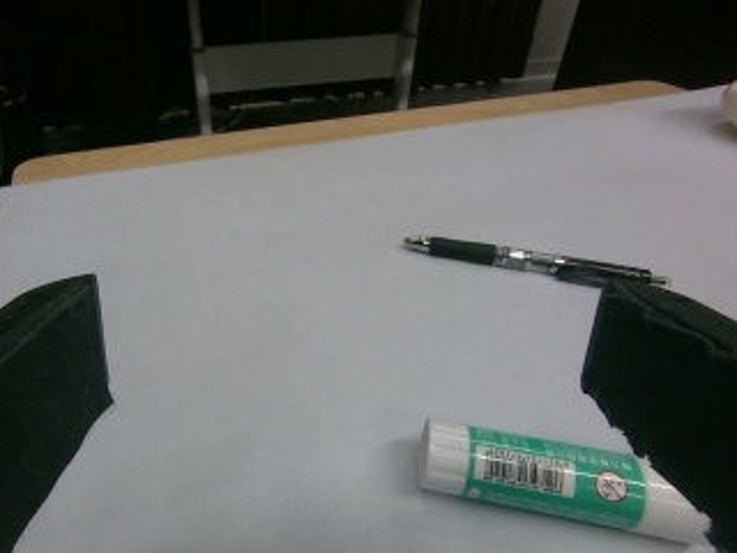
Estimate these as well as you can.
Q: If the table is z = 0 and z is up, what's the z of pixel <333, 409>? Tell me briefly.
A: Pixel <333, 409> is 0.0 inches above the table.
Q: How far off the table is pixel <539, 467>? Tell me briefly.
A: Pixel <539, 467> is 0.9 inches above the table.
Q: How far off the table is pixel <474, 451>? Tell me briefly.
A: Measured up from the table, pixel <474, 451> is at 1.0 inches.
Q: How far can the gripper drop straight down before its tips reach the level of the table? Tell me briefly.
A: The tool tip's height over the table is 4.1 inches.
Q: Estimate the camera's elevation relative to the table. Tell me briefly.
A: The camera is 7.1 inches above the table.
